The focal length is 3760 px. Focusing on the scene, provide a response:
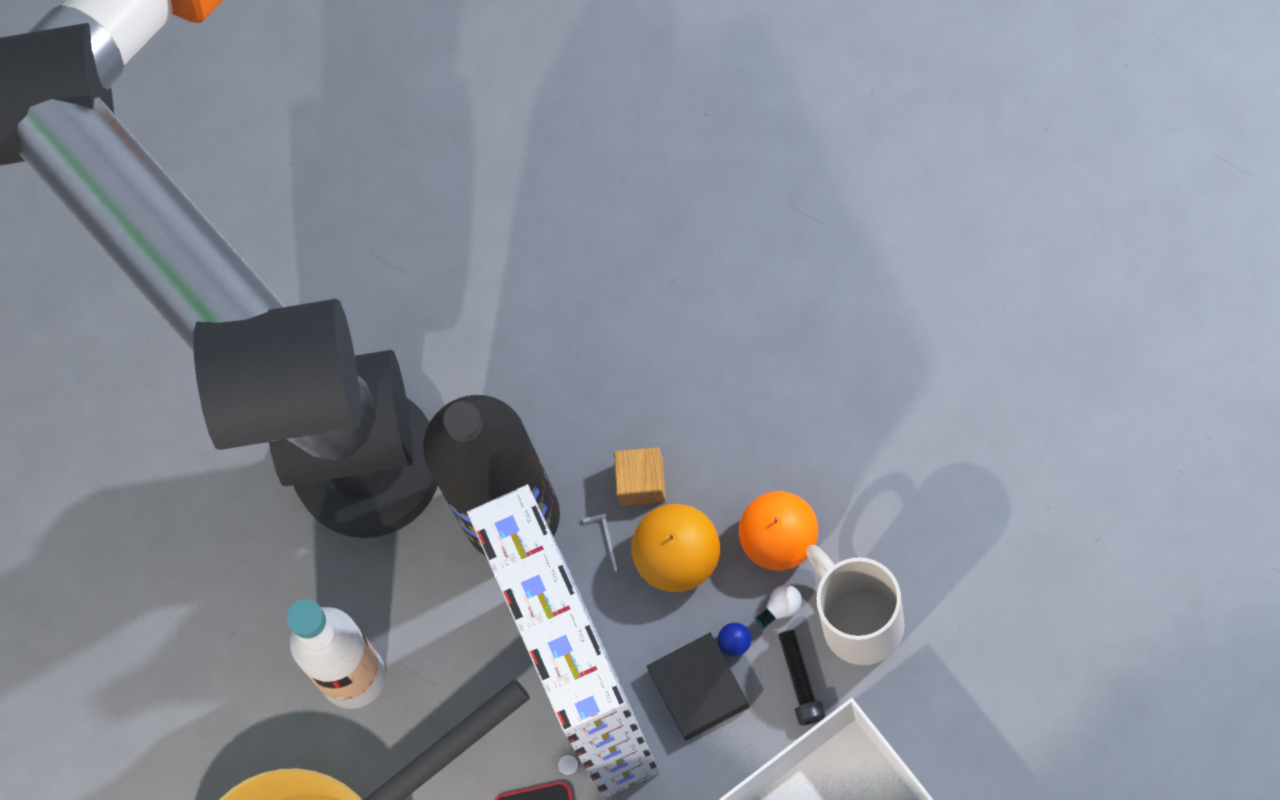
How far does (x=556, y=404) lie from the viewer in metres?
3.40

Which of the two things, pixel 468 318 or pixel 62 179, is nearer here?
pixel 62 179

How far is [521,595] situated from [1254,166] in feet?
2.72

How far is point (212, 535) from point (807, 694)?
561 millimetres

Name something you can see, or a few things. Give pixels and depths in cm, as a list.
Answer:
- coin (568, 765): 330.6 cm
- box (563, 641): 303.3 cm

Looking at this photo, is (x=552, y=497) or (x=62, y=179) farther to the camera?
(x=552, y=497)

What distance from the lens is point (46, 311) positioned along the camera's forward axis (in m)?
3.48

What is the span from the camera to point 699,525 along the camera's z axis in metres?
3.29

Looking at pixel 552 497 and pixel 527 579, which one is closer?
pixel 527 579

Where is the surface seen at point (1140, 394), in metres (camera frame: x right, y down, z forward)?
(0.446, -0.005, 3.352)

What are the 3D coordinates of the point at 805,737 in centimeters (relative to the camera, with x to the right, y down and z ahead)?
(14.1, 28.8, 321.6)

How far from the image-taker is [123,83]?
11.596 feet

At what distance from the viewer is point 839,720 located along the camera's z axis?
10.666 ft

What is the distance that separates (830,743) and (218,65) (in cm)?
86.7

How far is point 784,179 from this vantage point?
3.44 meters

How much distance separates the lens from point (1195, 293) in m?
3.37

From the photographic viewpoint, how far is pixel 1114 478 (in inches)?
131.22

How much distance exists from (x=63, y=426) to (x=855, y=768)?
792mm
